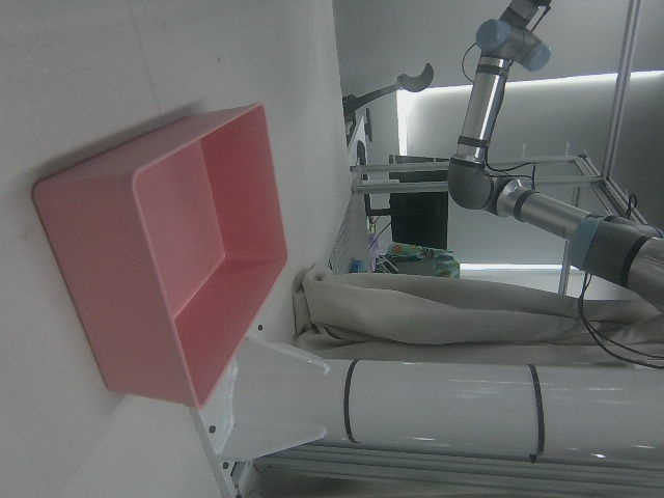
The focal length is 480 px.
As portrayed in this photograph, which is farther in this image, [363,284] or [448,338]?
[363,284]

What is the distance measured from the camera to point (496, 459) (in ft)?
2.56

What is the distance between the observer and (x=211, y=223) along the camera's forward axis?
703 mm

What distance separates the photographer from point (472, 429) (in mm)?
651

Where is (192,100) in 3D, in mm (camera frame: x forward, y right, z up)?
(659, -195, 202)

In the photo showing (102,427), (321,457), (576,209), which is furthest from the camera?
(576,209)

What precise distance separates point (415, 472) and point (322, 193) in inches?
32.30

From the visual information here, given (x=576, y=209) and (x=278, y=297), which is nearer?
(x=278, y=297)

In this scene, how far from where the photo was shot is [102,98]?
478 mm

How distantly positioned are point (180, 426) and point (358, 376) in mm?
255

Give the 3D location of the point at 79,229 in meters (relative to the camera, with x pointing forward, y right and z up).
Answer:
(0.394, -0.210, 0.014)

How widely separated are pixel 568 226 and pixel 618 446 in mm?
682

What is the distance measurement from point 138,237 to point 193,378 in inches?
7.33

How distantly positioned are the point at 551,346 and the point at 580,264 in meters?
0.19

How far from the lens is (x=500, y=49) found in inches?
47.66

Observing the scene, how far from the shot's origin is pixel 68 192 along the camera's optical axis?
38.1cm

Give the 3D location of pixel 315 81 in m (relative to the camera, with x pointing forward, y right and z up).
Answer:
(1.350, -0.052, 0.467)

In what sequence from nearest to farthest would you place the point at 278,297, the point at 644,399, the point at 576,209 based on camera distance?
the point at 644,399 < the point at 278,297 < the point at 576,209

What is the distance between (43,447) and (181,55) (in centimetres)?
48.1

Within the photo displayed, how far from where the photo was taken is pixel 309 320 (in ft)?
3.65

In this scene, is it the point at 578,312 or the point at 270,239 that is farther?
the point at 578,312

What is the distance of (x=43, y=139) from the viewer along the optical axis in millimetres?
406

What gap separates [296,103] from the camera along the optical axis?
1.16 meters
